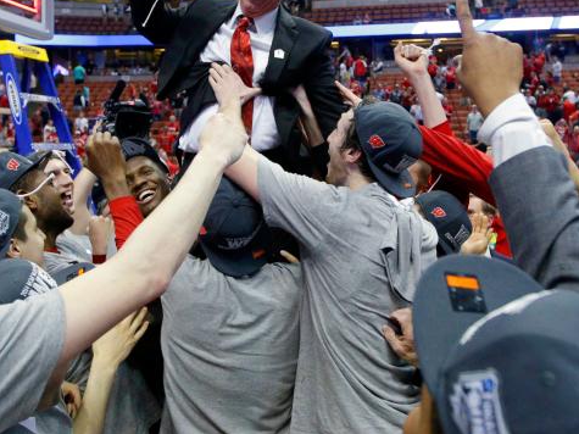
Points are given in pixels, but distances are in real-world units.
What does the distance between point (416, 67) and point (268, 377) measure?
146cm

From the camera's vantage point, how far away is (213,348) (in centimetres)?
237

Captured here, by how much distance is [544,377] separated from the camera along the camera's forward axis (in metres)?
0.76

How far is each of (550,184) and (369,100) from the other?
1.60 m

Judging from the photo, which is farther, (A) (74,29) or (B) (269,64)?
(A) (74,29)

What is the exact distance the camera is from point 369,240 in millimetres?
2323

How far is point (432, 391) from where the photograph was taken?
3.02 feet

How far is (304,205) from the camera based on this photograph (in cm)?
225

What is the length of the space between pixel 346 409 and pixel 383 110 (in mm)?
1138

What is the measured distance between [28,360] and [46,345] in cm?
4

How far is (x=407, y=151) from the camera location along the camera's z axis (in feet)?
7.75

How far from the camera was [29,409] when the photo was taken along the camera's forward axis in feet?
3.81

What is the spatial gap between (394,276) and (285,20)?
1.29 meters

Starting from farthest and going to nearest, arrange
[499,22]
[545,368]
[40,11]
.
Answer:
[499,22], [40,11], [545,368]

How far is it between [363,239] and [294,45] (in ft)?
3.21

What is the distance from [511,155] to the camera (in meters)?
1.23

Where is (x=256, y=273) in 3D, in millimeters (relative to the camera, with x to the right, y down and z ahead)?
(-132, 223, 2510)

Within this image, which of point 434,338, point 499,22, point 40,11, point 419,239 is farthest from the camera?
point 499,22

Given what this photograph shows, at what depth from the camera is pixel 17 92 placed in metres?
6.16

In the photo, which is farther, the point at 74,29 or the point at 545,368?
the point at 74,29

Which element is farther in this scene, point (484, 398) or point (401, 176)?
point (401, 176)

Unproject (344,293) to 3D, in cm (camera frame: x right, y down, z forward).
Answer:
(20, 28, 232)

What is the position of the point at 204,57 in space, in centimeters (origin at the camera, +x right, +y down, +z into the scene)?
(-39, -73, 277)
